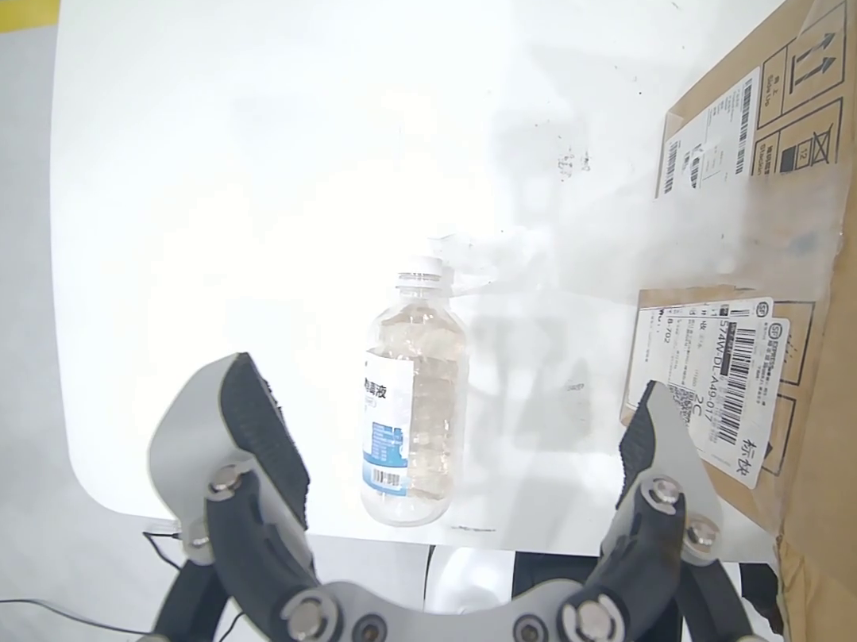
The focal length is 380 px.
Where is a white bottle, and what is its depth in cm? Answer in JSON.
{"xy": [417, 358], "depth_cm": 23.6}
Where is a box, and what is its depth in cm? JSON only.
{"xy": [834, 93], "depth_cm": 12.4}
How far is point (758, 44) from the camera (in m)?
0.166
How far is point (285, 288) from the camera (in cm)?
29.3
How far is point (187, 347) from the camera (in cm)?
30.1
